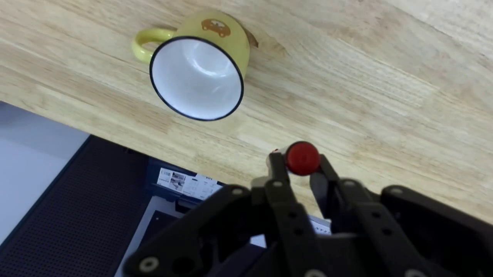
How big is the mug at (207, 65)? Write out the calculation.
Physical size ~ 11.1 cm
Endpoints: (152, 84), (249, 52)
Size in the image = sqrt((249 - 152)**2 + (84 - 52)**2) = 102 px
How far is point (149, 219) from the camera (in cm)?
106.0
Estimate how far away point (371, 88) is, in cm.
35.6
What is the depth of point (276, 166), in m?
0.150
